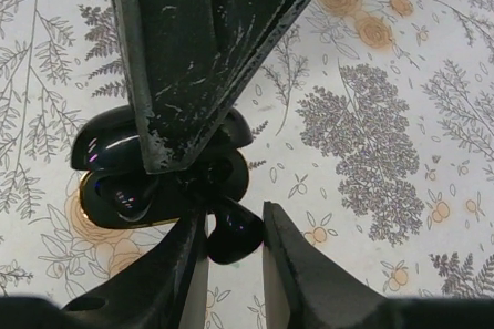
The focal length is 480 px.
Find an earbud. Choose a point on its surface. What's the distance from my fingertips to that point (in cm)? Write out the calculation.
Where the fingertips would meet: at (234, 215), depth ~ 14.9 cm
Earbud: at (126, 189), depth ~ 14.0 cm
Ahead = object depth - fingertip depth = 14.0 - 14.9 = -0.9 cm
Right of the fingertips ~ -3.1 cm
Down from the fingertips ~ -0.8 cm
Straight-line distance = sqrt(ahead**2 + right**2 + down**2) = sqrt((-0.9)**2 + (-3.1)**2 + (-0.8)**2) = 3.3 cm
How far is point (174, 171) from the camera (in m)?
0.129
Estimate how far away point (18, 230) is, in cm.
26.6
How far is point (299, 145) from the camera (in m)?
0.323
